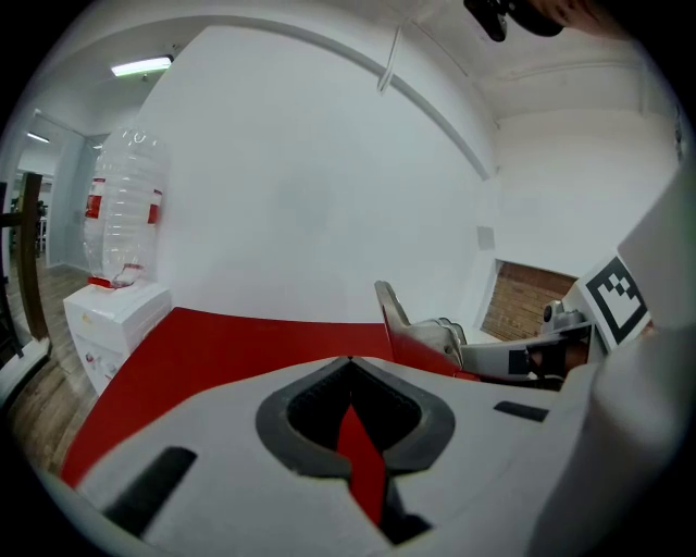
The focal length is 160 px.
[INFO] pixel (411, 300) z-depth (mm): 1004
[INFO] camera-to-pixel (486, 215) distance (mm): 1191
[INFO] pixel (365, 255) camera distance (mm): 779
[INFO] pixel (394, 155) distance from lens (mm): 719
[INFO] pixel (465, 322)/pixel (197, 316) farther from lens: pixel (465, 322)
[INFO] pixel (491, 329) z distance from camera (mm): 1283
